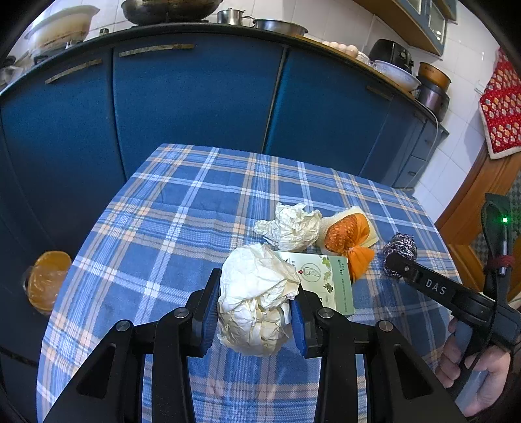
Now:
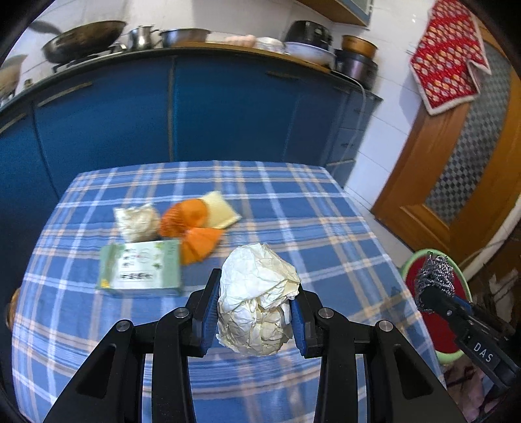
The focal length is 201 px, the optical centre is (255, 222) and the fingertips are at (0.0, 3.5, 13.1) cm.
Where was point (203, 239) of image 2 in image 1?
[362, 259]
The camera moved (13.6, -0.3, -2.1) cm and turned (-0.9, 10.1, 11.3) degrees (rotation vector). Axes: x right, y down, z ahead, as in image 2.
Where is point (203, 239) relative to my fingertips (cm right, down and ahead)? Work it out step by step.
In image 1: (362, 259)
Lens distortion: too large to triangulate
Depth by eye ≈ 21.6 cm
Right of the camera ≈ -5.8 cm
Down from the camera ≈ 1.9 cm
From the fingertips = (right, down, depth) - fingertips = (-5.8, 1.9, 21.6) - (0.0, 3.5, 13.1) = (-5.8, -1.6, 8.5) cm
If I closed now, would that point be between the fingertips? no
